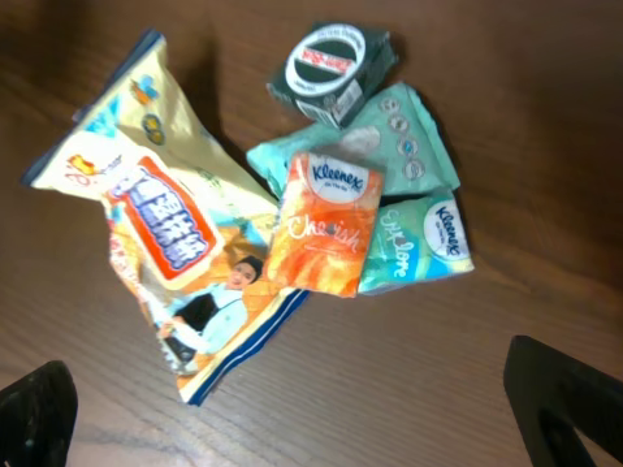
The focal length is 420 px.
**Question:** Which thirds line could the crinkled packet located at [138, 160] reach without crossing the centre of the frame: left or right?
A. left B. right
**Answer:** A.

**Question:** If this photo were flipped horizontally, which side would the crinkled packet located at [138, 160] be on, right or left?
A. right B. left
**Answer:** A.

